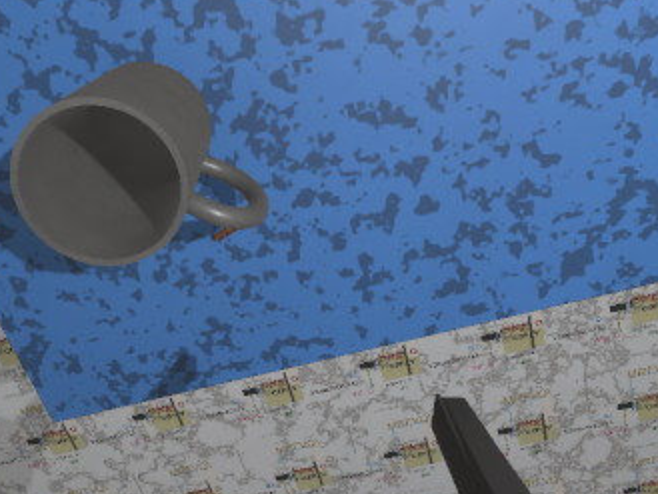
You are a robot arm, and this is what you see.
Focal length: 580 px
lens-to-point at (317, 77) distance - 30.5 cm.
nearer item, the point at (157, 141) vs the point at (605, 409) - The point at (157, 141).
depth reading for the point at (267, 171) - 32.4 cm.
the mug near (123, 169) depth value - 31.1 cm.
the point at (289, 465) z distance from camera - 129.6 cm.
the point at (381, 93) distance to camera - 31.2 cm.
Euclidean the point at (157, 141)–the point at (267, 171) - 6.3 cm.
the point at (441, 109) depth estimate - 31.9 cm.
